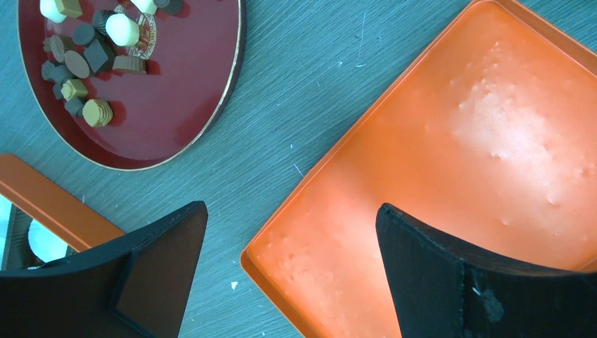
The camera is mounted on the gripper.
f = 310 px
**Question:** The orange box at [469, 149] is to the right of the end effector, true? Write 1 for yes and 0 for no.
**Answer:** 1

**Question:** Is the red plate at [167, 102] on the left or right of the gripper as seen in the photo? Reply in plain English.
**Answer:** From what I can see, left.

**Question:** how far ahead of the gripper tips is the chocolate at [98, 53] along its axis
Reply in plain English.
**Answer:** 23.2 centimetres from the fingertips.

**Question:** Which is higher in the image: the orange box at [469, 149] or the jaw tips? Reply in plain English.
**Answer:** The orange box at [469, 149] is higher in the image.

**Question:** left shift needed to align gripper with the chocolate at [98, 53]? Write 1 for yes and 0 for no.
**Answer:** 1

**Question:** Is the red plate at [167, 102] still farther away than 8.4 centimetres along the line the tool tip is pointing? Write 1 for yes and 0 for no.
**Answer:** 1

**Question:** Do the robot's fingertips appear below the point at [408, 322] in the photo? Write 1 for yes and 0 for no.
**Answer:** 0.

